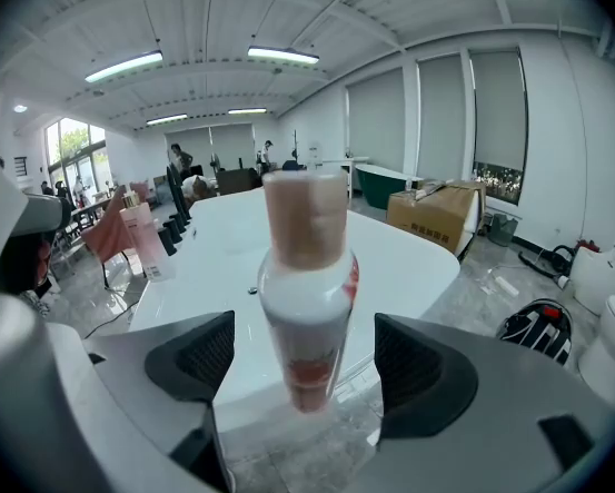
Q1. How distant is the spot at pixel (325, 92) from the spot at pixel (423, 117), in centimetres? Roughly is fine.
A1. about 270cm

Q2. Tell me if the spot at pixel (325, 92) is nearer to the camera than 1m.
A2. no

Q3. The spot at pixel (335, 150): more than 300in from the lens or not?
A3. no

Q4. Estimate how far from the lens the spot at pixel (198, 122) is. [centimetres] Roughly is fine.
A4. about 441cm

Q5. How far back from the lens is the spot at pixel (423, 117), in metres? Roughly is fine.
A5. about 1.95m

